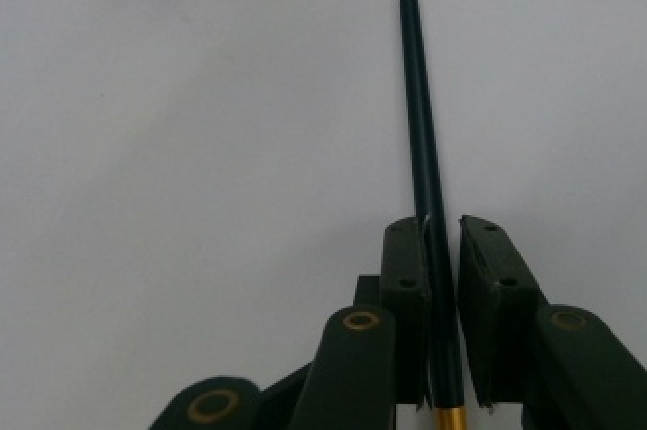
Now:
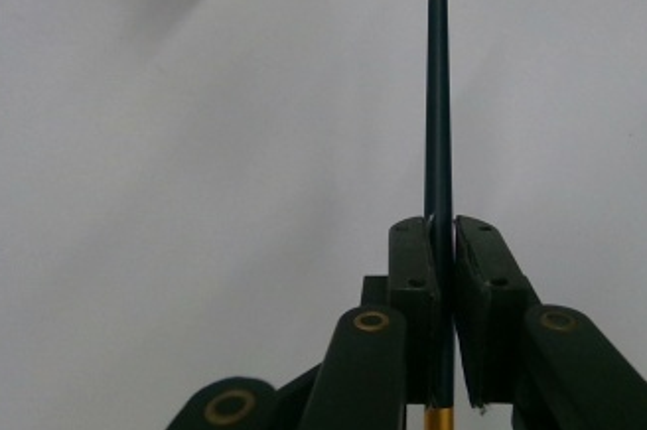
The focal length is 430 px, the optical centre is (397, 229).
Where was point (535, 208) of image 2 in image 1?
out of view
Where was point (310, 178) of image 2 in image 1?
[389, 190]
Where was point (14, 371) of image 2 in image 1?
[3, 422]
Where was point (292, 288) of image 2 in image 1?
hidden
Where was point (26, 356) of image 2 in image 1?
[18, 403]
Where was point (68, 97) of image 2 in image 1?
[68, 57]
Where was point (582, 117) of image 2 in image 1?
out of view
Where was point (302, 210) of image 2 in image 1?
[377, 235]
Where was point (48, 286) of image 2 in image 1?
[44, 314]
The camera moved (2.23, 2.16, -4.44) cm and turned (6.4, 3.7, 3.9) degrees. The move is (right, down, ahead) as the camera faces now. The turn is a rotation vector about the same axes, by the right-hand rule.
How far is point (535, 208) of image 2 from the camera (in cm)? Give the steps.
Same point in image 1: out of view, so can't triangulate
Depth by eye ≈ 15.7 cm
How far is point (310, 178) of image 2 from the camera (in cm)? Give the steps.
Same point in image 1: (389, 190)
Lens distortion: small
Without the rotation = (389, 190) rotated by (-6.4, -3.7, -3.9) degrees = (360, 240)
Parallax in y = 240 − 178 = 62 px
Pixels from centre = 240 − 229 = 11 px
Depth = (focal length × move down − pixels from centre × move ahead) ÷ parallax = (430 × 2.16 − 11 × (-4.44)) ÷ 62 = (928.8 − (-48.84)) ÷ 62 = 977.64 ÷ 62 = 15.8 cm
